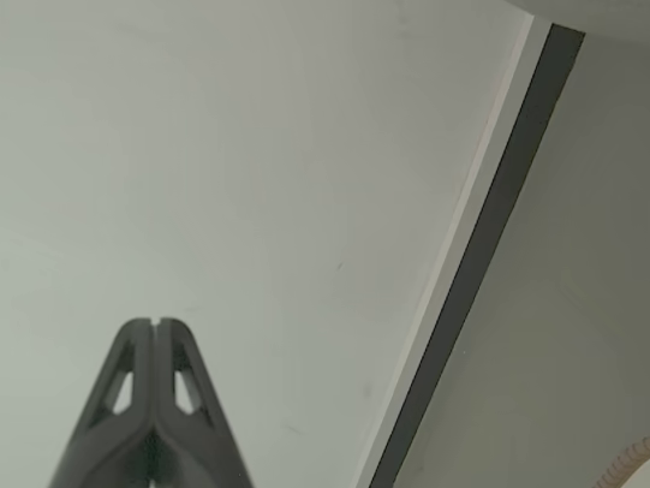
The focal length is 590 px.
Depth-wise, pixel x=401, y=418 or pixel x=583, y=125: which comes first?
=> Pixel x=583, y=125.
Guess how far pixel x=145, y=226 is from the lens. I need it in inches. Roughly is fine.
=> 26 in.
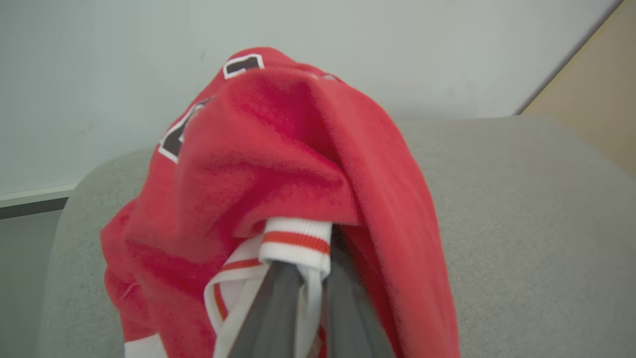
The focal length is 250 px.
Depth-wise, pixel x=467, y=217 or pixel x=279, y=17: which comes first?
=> Pixel x=467, y=217.
Guess how far pixel x=579, y=314 is from the lens. I need it in inches. Roughly is fine.
=> 7 in.
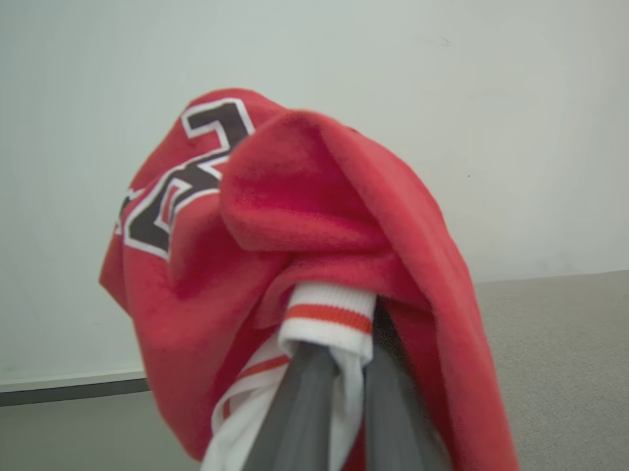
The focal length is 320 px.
Depth-wise, pixel x=609, y=144 or pixel x=605, y=403: which comes first?
=> Pixel x=605, y=403.
Guess how far pixel x=111, y=163 is from the lens. I need it in inches. Roughly is fine.
=> 26 in.
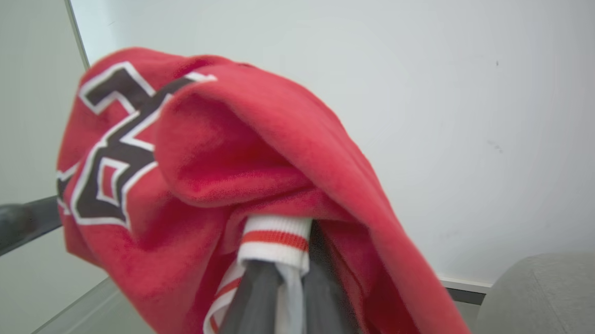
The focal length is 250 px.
Depth-wise, pixel x=111, y=31 or pixel x=432, y=33: which comes first?
=> Pixel x=432, y=33.
Guess how far pixel x=155, y=304 is from the lens. I need it in inches. Roughly is fine.
=> 3 in.
